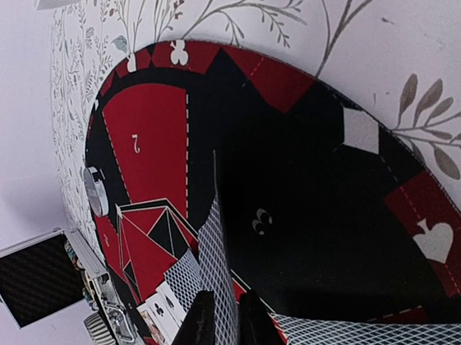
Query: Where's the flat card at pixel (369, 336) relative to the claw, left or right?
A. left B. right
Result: B
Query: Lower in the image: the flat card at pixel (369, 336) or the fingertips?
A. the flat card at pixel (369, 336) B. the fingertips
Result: A
